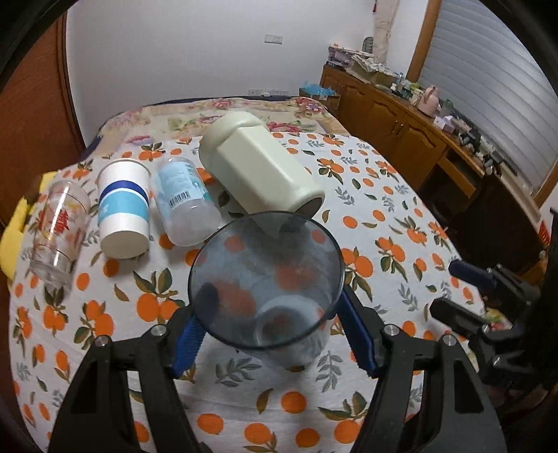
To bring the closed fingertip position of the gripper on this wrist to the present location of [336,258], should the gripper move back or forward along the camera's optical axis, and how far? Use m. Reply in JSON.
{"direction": "back", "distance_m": 0.032}

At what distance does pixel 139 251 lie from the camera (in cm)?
17.9

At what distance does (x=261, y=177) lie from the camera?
0.187 m

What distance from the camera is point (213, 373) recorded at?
13.8 cm

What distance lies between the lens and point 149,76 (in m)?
1.275

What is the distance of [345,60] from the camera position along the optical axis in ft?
4.757

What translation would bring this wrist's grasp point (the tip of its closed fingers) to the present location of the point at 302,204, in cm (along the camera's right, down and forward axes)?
(2.1, -5.9, 5.2)

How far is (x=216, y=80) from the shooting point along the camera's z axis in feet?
5.210

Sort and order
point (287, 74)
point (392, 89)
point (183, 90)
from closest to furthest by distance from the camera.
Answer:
1. point (392, 89)
2. point (183, 90)
3. point (287, 74)

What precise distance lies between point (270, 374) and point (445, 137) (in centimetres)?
141.3

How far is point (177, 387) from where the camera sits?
12.3 centimetres

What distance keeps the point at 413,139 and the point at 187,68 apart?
1.935 m

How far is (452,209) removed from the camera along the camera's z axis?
1.032 metres

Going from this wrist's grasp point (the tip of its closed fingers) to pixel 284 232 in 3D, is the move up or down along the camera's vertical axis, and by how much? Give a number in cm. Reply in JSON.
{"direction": "up", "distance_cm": 3.4}

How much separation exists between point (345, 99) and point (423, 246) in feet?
6.116

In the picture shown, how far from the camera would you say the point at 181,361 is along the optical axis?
0.062 m

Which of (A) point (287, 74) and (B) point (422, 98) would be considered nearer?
(B) point (422, 98)

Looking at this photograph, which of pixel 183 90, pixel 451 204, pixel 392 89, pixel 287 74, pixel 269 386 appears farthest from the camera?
pixel 287 74

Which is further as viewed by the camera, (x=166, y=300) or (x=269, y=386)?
(x=166, y=300)

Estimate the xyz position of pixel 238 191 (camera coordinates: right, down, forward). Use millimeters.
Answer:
(-39, -40, 207)

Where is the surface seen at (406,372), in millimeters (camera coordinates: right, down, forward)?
(41, 44, 48)

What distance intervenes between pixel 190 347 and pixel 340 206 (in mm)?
254

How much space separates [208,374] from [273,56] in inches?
89.76

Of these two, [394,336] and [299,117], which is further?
[299,117]

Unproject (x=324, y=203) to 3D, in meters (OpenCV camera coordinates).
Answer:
(0.062, -0.037, 0.277)

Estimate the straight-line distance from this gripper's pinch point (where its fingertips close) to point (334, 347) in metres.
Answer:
0.093

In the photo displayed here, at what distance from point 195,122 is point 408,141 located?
1.324m
